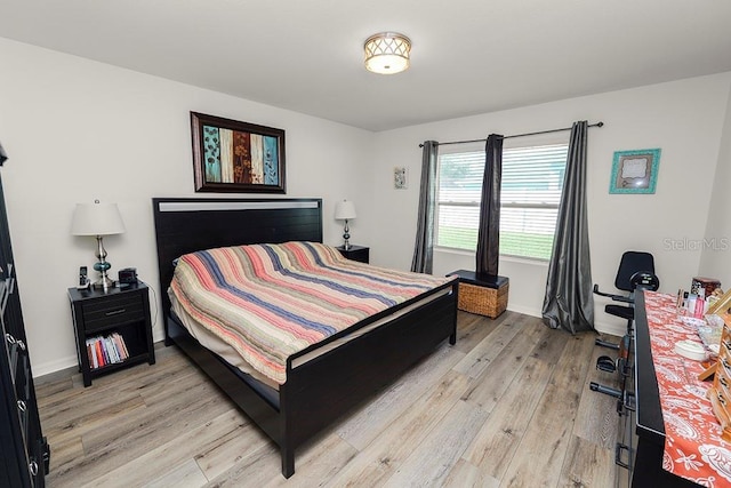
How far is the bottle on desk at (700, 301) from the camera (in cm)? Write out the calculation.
Endpoints: (702, 288), (699, 318)
Actual span ≈ 16.4 cm
Span in pixels = √((702 - 699)² + (318 - 288)²) = 30 px
Focal length ≈ 320 px
Distance = focal length · actual span / span in pixels = 320 · 16.4 / 30 = 174.9 cm
